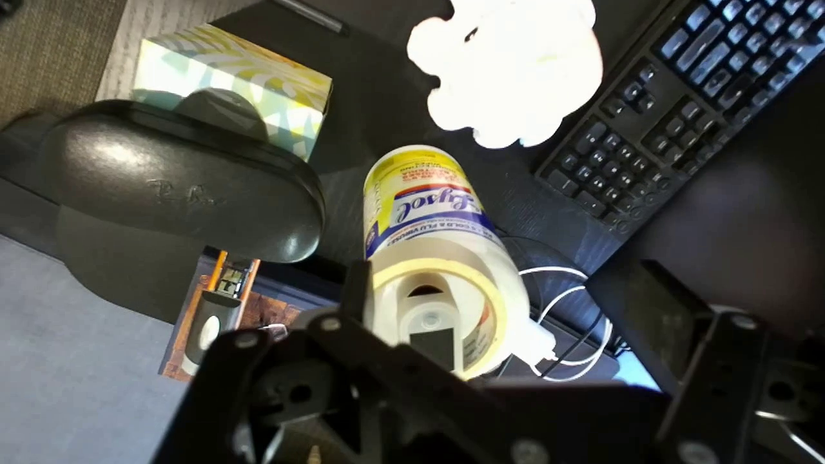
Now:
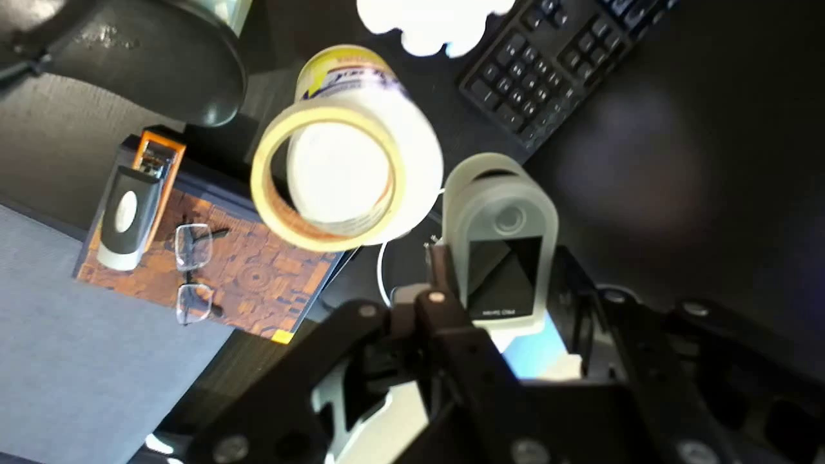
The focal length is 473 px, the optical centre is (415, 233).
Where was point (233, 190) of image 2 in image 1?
[307, 288]
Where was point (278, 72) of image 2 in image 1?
[348, 170]
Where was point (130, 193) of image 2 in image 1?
[213, 318]
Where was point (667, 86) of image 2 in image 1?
[769, 163]
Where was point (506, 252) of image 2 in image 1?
moved
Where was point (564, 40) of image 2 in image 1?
[649, 124]
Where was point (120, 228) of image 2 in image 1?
[203, 347]
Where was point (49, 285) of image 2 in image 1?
[135, 344]
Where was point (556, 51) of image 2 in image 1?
[641, 135]
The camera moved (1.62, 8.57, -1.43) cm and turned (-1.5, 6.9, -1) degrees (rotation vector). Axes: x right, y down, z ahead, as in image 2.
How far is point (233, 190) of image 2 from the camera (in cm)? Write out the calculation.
In image 1: (307, 288)
Lens distortion: small
Without the rotation = (307, 288) rotated by (1.5, -6.9, 1) degrees = (245, 275)
Disparity in y = 275 − 190 = 85 px
Pixels from centre = 275 − 233 = 42 px
Depth = (focal length × move down − pixels from centre × move ahead) ÷ disparity = (473 × 8.57 − 42 × (-1.43)) ÷ 85 = (4053.61 − (-60.06)) ÷ 85 = 4113.67 ÷ 85 = 48.4 cm
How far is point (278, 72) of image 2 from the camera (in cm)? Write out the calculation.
In image 1: (348, 170)
Lens distortion: small
Without the rotation = (348, 170) rotated by (1.5, -6.9, 1) degrees = (289, 154)
Disparity in y = 154 − 72 = 82 px
Pixels from centre = 154 − 233 = -79 px
Depth = (focal length × move down − pixels from centre × move ahead) ÷ disparity = (473 × 8.57 − (-79) × (-1.43)) ÷ 82 = (4053.61 − 112.97) ÷ 82 = 3940.64 ÷ 82 = 48.1 cm
